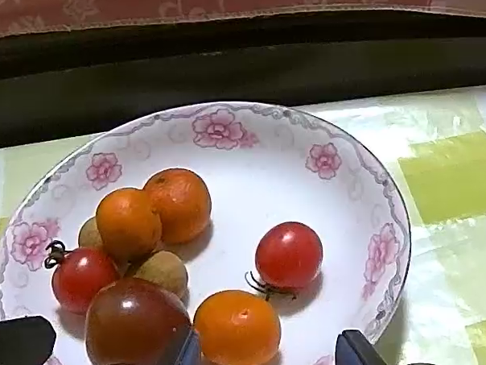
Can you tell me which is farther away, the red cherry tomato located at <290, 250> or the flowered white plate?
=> The flowered white plate is further away.
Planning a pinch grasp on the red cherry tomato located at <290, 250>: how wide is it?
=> Something like 2.8 centimeters.
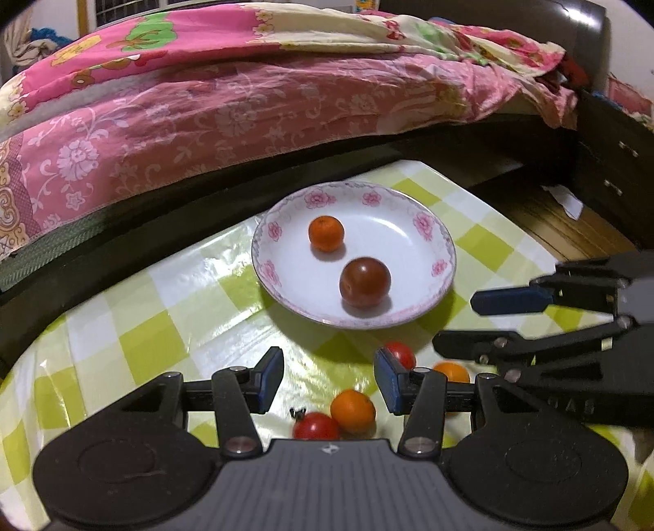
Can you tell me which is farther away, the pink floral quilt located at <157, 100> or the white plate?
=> The white plate is further away.
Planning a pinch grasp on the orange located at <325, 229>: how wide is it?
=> Something like 3.3 centimeters.
